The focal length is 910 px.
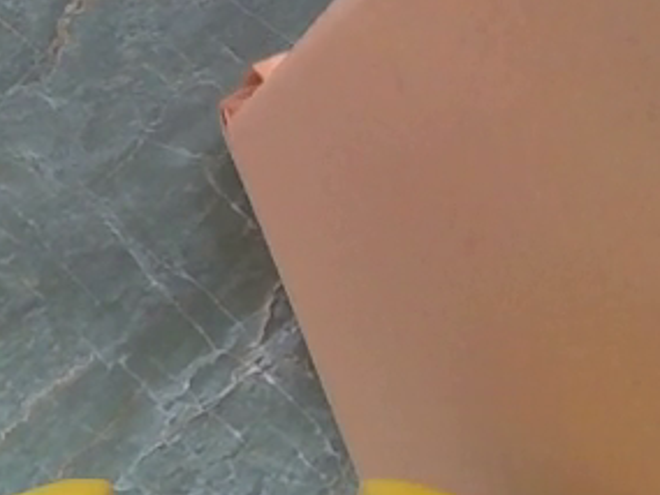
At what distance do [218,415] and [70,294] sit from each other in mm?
37

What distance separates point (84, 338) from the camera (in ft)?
0.567

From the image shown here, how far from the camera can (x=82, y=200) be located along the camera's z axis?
17.4cm

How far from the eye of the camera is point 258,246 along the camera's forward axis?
18.1cm

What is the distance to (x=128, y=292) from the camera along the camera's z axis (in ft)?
0.575

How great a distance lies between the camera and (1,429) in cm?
16.9

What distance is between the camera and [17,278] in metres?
0.171

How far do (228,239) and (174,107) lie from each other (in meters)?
0.029

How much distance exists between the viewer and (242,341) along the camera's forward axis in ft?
0.588

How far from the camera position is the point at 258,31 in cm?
18.4

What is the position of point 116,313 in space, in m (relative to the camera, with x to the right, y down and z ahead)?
(-0.041, 0.013, 0.174)

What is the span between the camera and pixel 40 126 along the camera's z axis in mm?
174

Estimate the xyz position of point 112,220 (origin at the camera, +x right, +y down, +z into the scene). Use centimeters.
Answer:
(-4.3, -0.5, 17.5)

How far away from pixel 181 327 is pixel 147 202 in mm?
25

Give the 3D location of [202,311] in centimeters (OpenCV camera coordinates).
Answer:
(-2.5, 1.2, 17.8)
